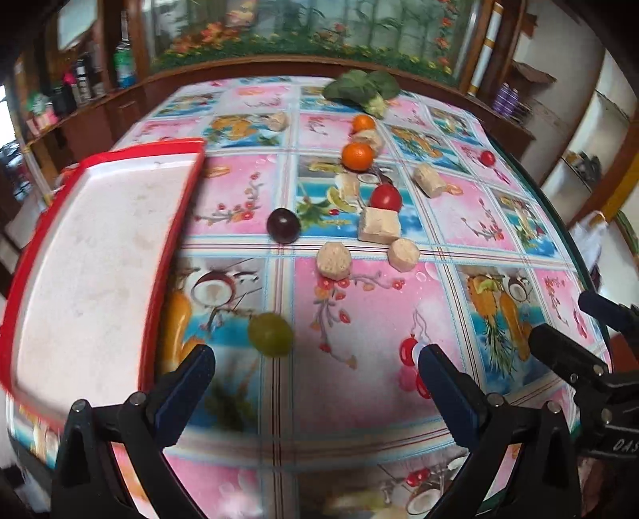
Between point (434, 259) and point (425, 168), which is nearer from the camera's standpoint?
point (434, 259)

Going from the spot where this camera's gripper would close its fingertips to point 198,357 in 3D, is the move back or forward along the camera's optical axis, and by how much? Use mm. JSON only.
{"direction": "back", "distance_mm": 39}

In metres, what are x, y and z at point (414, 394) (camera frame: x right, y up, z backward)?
(0.063, -0.077, -0.136)

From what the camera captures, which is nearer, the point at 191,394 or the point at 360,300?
the point at 191,394

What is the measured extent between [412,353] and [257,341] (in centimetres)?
10.1

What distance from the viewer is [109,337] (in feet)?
0.41

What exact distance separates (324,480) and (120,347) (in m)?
0.16

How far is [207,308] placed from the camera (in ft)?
0.51

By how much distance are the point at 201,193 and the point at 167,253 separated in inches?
3.83

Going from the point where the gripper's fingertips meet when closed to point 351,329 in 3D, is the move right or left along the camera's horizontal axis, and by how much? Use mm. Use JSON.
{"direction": "right", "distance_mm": 23}

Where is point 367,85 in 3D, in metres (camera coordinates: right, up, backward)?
(0.089, 0.329, -0.325)

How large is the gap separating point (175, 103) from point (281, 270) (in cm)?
46.8

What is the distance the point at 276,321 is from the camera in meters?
0.14

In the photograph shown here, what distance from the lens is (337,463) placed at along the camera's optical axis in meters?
0.11

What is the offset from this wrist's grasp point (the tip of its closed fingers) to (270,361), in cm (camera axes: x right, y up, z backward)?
(-2.7, -1.8, -1.1)

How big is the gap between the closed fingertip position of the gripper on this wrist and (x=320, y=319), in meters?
0.03

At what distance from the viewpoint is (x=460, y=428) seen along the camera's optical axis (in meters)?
0.06

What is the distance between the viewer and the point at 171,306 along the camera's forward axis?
152 millimetres

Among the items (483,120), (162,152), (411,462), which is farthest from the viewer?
(483,120)

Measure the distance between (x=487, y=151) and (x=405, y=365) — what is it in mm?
413

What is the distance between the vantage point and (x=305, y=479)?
10.3cm

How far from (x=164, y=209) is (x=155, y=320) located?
0.12m

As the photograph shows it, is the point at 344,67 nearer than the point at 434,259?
No

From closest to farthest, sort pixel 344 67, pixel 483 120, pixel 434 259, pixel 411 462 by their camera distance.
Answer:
pixel 411 462, pixel 434 259, pixel 344 67, pixel 483 120

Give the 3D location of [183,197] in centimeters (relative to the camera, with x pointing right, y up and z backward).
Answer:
(-10.6, 6.2, -17.0)

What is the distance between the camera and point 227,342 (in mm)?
144

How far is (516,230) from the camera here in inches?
9.67
